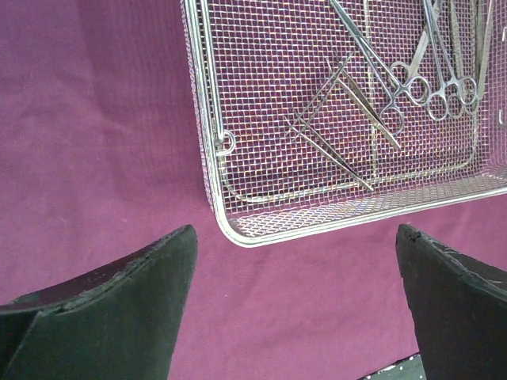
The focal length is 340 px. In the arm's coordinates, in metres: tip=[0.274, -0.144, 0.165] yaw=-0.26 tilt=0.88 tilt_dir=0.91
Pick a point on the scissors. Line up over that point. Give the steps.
Scissors: at (403, 87)
Spot straight below the gripper: (220, 198)
Offset right in the image ≈ 0.186 m
Offset up in the image ≈ 0.104 m
Image right, in the arm's axes = (cos(yaw), sin(yaw)) = (cos(-0.26), sin(-0.26)) = (0.966, -0.257)
Image up, in the arm's axes = (-sin(yaw), cos(yaw)) = (0.257, 0.966)
Move = offset right × image right + offset up × image up = 0.186 × (0.966, -0.257) + 0.104 × (0.257, 0.966) = (0.206, 0.053) m
Goal = tip + move = (0.274, -0.144) + (0.206, 0.053) = (0.480, -0.091) m
Distance to move = √(0.206² + 0.053²) = 0.213 m
Lined up already (within 0.02 m)? 0.213 ≥ 0.02, so no
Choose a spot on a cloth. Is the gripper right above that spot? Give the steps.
Cloth: at (81, 174)
Spot straight below the gripper: (220, 198)
Offset right in the image ≈ -0.100 m
Offset up in the image ≈ 0.023 m
Image right, in the arm's axes = (cos(yaw), sin(yaw)) = (cos(-0.26), sin(-0.26)) = (0.966, -0.257)
Image up, in the arm's axes = (-sin(yaw), cos(yaw)) = (0.257, 0.966)
Move = offset right × image right + offset up × image up = -0.100 × (0.966, -0.257) + 0.023 × (0.257, 0.966) = (-0.091, 0.048) m
Goal = tip + move = (0.274, -0.144) + (-0.091, 0.048) = (0.183, -0.096) m
Distance to move = √((-0.091)² + 0.048²) = 0.103 m
Lined up (within 0.02 m)? 0.103 ≥ 0.02, so no
